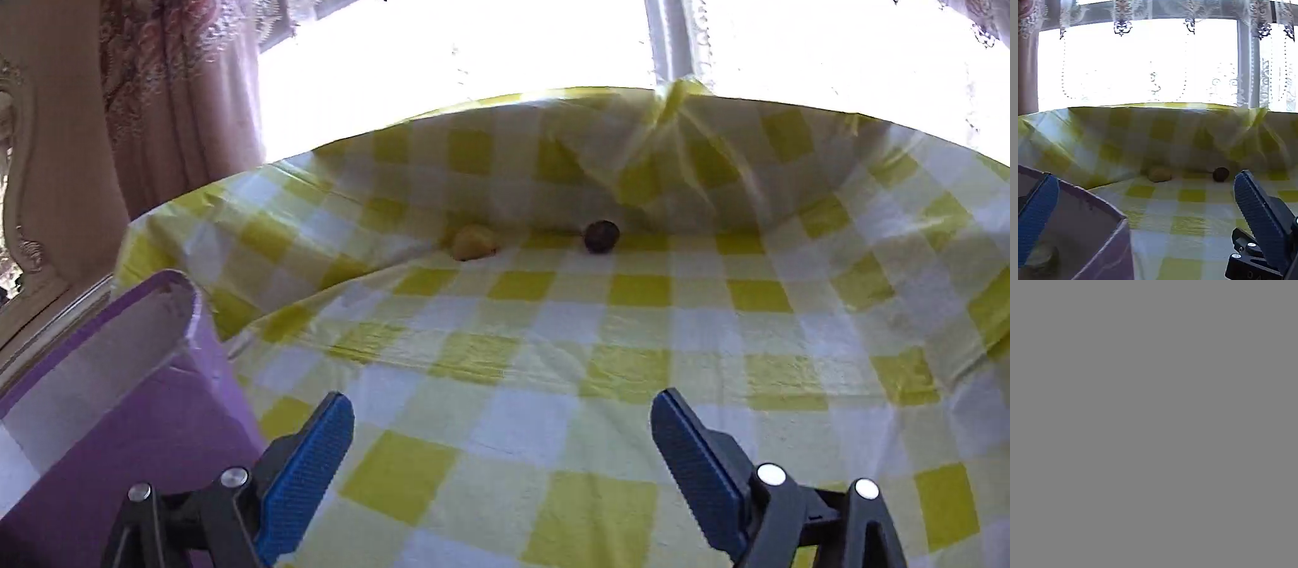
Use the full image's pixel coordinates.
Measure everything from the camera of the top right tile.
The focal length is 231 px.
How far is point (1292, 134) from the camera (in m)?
0.54
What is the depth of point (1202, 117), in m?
0.56
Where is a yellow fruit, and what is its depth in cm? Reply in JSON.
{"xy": [1160, 174], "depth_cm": 54.8}
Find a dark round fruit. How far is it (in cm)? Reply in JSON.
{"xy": [1220, 174], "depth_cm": 53.7}
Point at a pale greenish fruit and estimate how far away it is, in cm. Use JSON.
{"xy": [1042, 262], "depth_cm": 21.8}
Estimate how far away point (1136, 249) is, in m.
0.30
